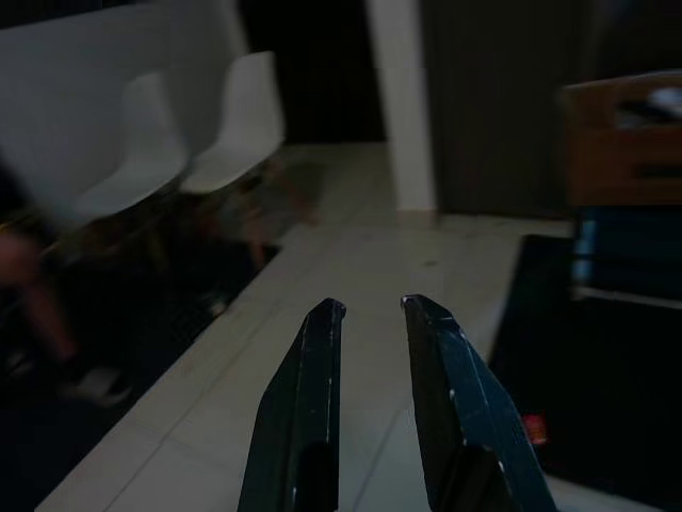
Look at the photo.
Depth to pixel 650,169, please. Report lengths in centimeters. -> 84.9
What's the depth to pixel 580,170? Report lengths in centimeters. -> 90.3
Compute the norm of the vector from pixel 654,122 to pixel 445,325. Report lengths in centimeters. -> 105.5
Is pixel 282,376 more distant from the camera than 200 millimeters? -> No.
